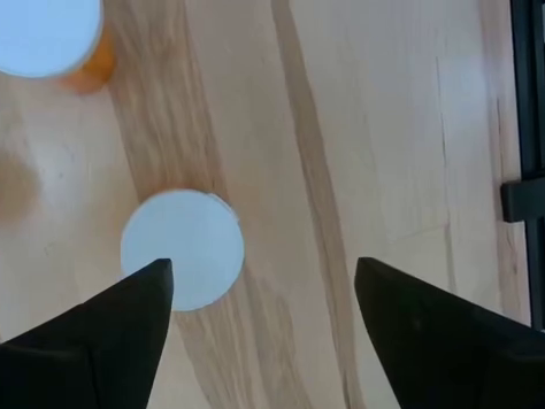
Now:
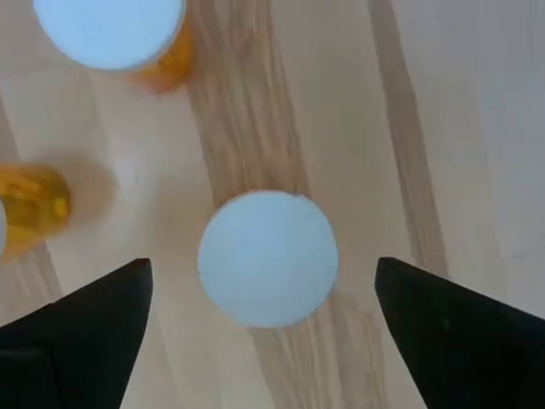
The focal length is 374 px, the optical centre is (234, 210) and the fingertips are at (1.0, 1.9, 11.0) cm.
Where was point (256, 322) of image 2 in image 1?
[179, 307]
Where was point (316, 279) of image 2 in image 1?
[225, 268]
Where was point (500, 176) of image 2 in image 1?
[385, 173]
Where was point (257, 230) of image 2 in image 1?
[174, 225]
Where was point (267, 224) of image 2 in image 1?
[182, 220]
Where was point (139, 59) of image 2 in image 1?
[63, 66]
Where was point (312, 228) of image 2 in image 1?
[222, 223]
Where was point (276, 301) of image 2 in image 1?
[192, 286]
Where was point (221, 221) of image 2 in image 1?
[142, 217]
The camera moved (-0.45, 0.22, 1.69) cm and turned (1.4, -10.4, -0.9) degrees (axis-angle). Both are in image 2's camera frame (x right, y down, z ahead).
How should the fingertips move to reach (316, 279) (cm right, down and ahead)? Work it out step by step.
Same point in image 1: (225, 268)
Lens distortion: small
With the camera's turn undone = (225, 268) rotated by (-1.4, 10.4, 0.9) degrees = (292, 279)
Disparity in x = 292 - 316 = -24 px
Pixels from centre = 292 - 234 = 58 px
Depth = (focal length * move right - pixels from centre * move ahead) / disparity = (374 * (-0.45) - 58 * 1.69) / (-24) = (-168.3 - 98.02) / (-24) = -266.32 / (-24) = 11.1 cm
Right of the camera = (x - centre x) * depth / focal length = (316 - 234) * 11.1 / 374 = 2.4 cm
Down from the camera = (y - centre y) * depth / focal length = (279 - 210) * 11.1 / 374 = 2.0 cm
From the fingertips = (right, down, depth) - fingertips = (2.4, 2.0, 11.1) - (1.0, 1.9, 11.0) = (1.4, 0.1, 0.1) cm
Between the fingers? yes
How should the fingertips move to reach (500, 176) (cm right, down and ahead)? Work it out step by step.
Same point in image 1: (385, 173)
Lens distortion: small, but there's too little parallax to triangulate reliably
Depth ≈ 18.0 cm
Right of the camera ≈ 13.0 cm
Down from the camera ≈ -1.7 cm
From the fingertips = (right, down, depth) - fingertips = (13.0, -1.7, 18.0) - (1.0, 1.9, 11.0) = (12.0, -3.6, 7.0) cm
Between the fingers? no
